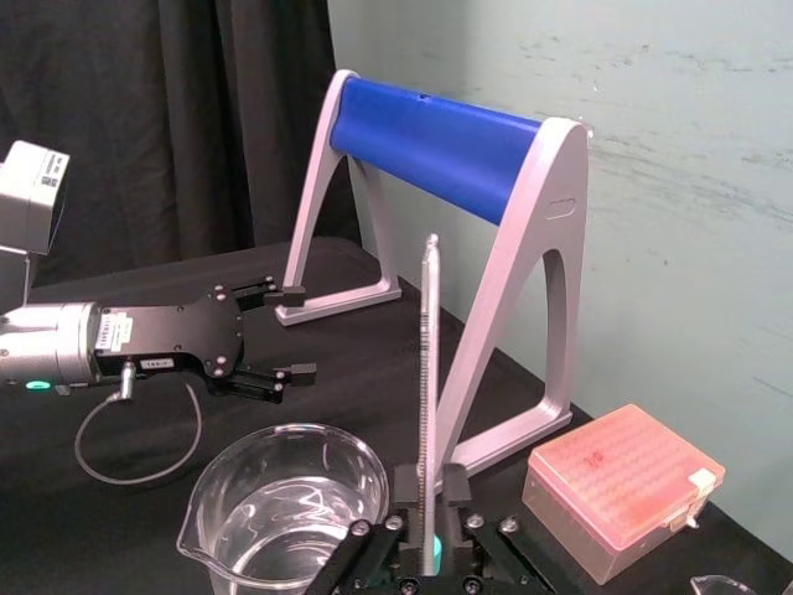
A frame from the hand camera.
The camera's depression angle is 29 deg.
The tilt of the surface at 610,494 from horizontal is 3 deg.
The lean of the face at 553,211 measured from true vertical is 0 deg.
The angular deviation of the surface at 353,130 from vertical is 13 deg.
